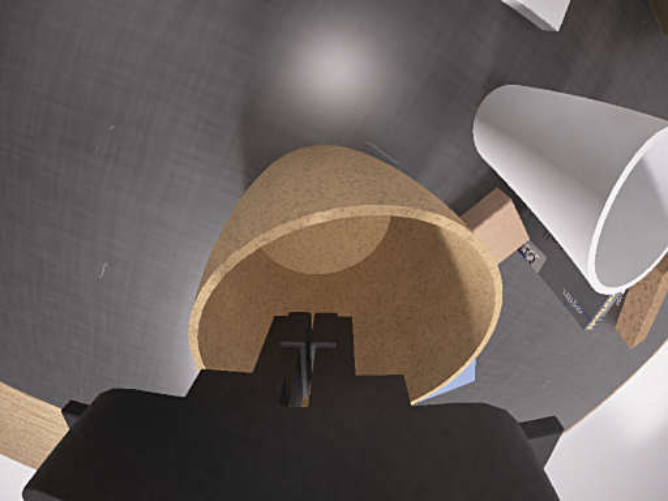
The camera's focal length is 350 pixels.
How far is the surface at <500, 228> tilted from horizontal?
0°
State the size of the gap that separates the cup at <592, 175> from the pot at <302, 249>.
2.9 centimeters
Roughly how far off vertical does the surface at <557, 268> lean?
0°
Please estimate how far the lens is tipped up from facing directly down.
36°
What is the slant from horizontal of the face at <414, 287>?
80°
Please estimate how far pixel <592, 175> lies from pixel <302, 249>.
14.2 centimeters
